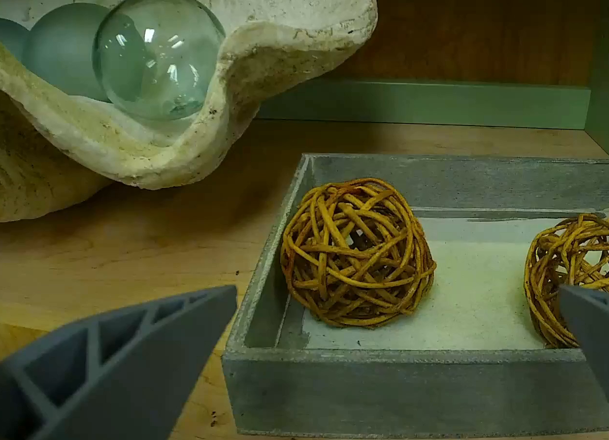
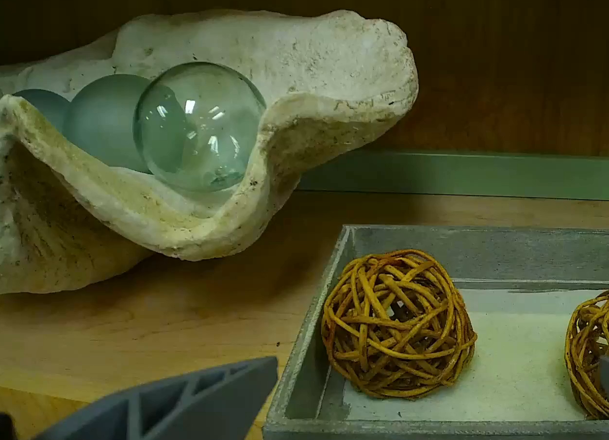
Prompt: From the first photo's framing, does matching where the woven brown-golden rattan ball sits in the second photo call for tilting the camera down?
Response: no

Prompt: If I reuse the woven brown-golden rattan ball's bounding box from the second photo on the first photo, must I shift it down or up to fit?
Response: up

